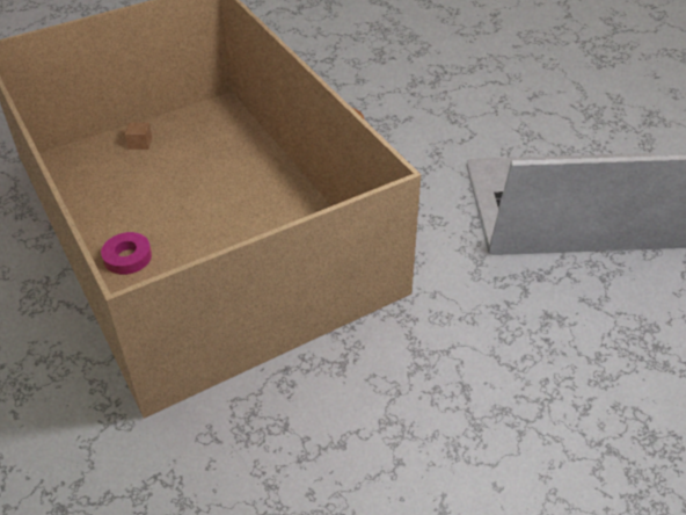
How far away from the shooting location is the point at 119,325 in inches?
34.54

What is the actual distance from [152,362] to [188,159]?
0.50 metres

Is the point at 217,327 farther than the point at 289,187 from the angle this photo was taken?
No

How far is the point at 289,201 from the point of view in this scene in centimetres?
127.8

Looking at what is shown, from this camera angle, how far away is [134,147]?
137.0cm

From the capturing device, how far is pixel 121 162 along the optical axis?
1.35 meters

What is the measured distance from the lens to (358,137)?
108.7 centimetres

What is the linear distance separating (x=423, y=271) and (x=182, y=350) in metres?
0.39

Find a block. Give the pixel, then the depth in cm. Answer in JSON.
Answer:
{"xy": [138, 136], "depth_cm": 135.2}

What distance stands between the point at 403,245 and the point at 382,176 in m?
0.10

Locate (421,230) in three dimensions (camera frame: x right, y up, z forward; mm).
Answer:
(121, 42, 1234)

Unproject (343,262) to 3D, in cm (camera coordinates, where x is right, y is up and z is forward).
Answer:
(0.1, -0.6, 101.4)

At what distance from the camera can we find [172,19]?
4.390 ft

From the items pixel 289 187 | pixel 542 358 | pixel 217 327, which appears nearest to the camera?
pixel 217 327

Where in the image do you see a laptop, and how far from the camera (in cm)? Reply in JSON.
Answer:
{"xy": [603, 201], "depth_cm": 109.4}

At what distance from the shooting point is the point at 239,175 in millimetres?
1324

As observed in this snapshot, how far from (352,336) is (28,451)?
0.42m

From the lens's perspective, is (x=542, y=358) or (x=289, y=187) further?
(x=289, y=187)

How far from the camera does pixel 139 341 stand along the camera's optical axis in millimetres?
910
